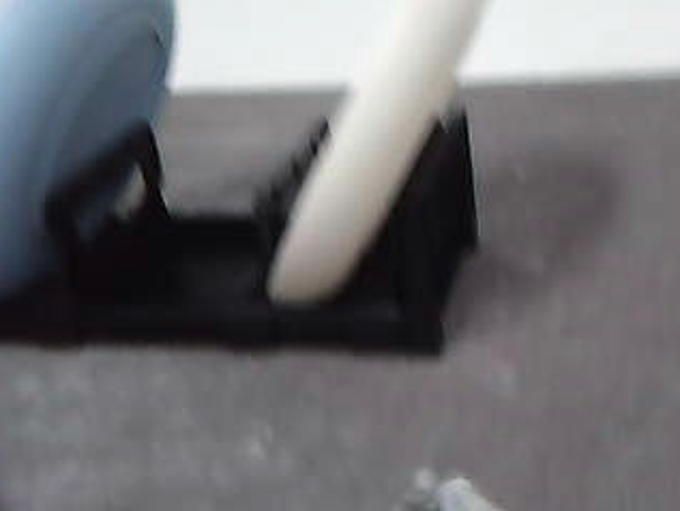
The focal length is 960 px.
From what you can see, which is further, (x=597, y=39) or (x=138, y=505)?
(x=597, y=39)

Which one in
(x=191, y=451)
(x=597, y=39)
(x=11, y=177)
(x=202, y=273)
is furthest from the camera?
(x=597, y=39)

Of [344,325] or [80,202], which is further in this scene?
[80,202]

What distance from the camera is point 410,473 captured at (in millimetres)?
364

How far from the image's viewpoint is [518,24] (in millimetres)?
759

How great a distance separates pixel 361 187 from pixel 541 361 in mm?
114

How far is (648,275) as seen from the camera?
46.7cm

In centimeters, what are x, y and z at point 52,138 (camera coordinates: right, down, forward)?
(-12.2, -4.9, 43.4)

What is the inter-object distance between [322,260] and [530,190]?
0.21m

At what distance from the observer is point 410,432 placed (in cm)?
38.6

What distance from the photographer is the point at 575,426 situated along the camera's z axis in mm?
371

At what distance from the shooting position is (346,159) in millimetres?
368

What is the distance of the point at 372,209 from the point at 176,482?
132 mm

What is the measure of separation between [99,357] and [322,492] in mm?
162

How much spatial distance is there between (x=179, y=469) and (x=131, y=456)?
25mm

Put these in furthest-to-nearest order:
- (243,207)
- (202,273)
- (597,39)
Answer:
(597,39)
(243,207)
(202,273)

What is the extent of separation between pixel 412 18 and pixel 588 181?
10.08 inches

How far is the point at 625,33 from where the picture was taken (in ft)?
2.42

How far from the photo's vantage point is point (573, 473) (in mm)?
348

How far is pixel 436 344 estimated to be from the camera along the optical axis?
431mm

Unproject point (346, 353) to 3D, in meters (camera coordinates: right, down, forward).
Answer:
(0.003, 0.045, 0.447)

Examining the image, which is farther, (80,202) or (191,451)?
(80,202)

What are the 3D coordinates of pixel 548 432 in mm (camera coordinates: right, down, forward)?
(82, 70, 371)
